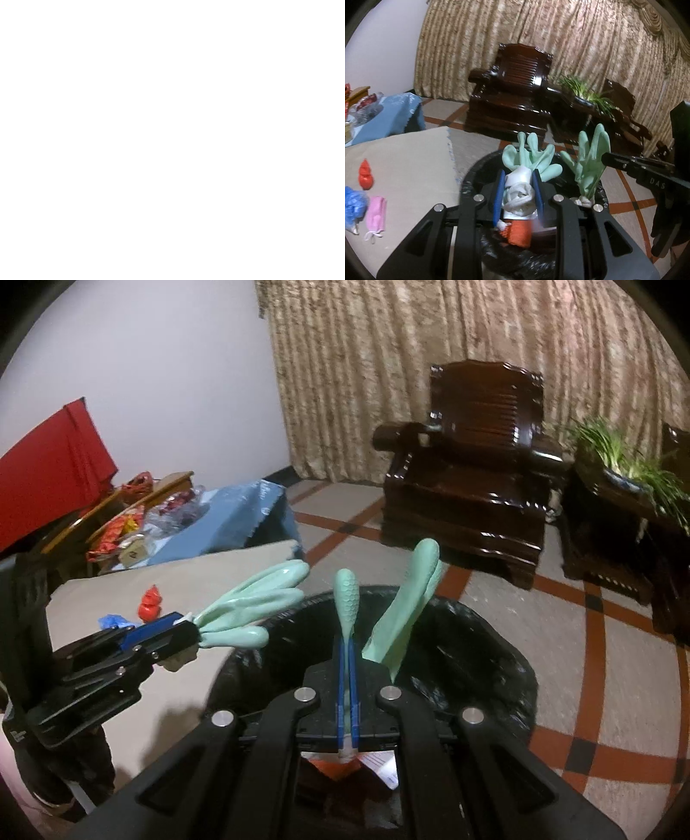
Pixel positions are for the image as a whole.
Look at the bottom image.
Operator: farther from camera: the bin at (496, 637) or pixel (334, 439)? Reply in plain English.
Robot: Pixel (334, 439), it's more distant.
Operator: farther from camera: the dark wooden armchair at (474, 473) or pixel (206, 452)? Reply in plain English.
Robot: Pixel (206, 452), it's more distant.
Operator: farther from camera: pixel (532, 720) or pixel (358, 692)? Reply in plain English.
Robot: Pixel (532, 720), it's more distant.
Operator: farther from camera: pixel (237, 405) or pixel (265, 705)? Reply in plain English.
Robot: Pixel (237, 405), it's more distant.
Operator: Quick one: depth of pixel (300, 404)? Measure in meters. Reply in plain English.
Robot: The depth is 2.09 metres.
Operator: Please estimate how far the dark wooden armchair at (474, 473) lies from the bin at (496, 637). Measure in meters. Reply in plain English.
Robot: Roughly 1.23 metres in a straight line.
